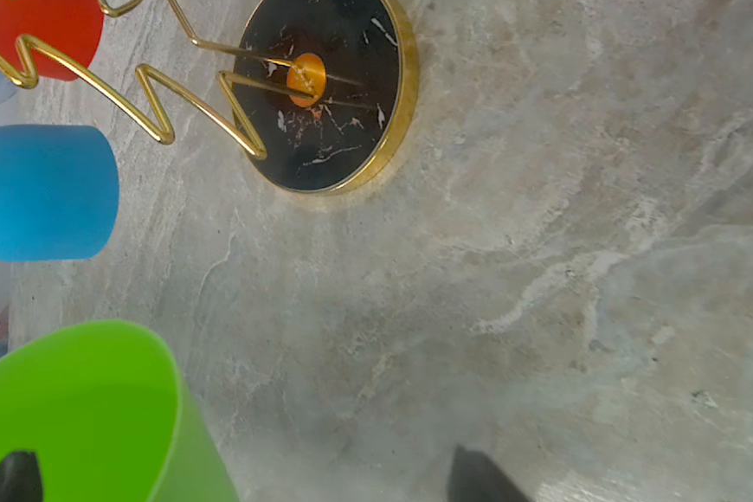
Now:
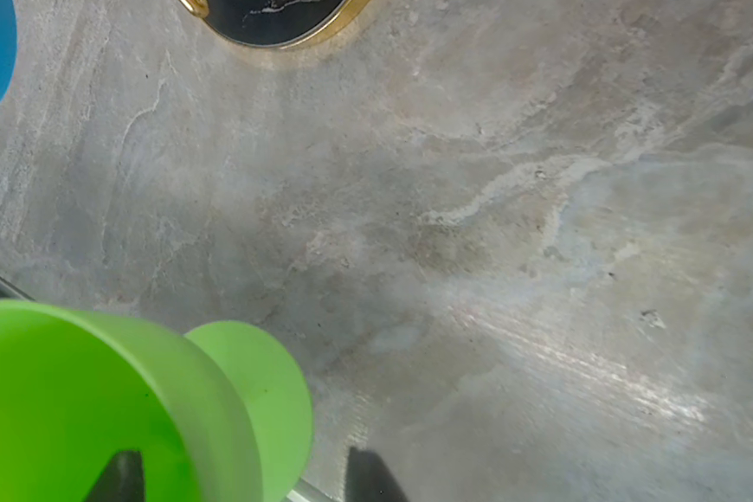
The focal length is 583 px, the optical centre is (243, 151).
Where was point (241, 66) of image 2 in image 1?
[298, 212]
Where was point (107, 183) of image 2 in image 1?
[187, 335]
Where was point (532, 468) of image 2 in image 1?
out of view
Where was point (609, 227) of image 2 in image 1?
[642, 313]
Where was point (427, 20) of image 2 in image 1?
[450, 153]
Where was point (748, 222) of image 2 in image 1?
out of view
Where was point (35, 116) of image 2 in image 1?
[122, 280]
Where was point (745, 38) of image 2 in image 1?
[711, 134]
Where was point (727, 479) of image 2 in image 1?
out of view
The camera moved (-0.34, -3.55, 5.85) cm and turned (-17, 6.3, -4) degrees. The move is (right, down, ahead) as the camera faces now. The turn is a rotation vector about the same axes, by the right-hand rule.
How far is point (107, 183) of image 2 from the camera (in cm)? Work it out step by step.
Match in image 1: (187, 335)
Lens distortion: small, but non-square pixels can throw off triangulation
Depth by eye ≈ 48.3 cm
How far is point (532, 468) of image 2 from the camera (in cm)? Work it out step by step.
Match in image 1: out of view, so can't triangulate
Depth by eye ≈ 30.2 cm
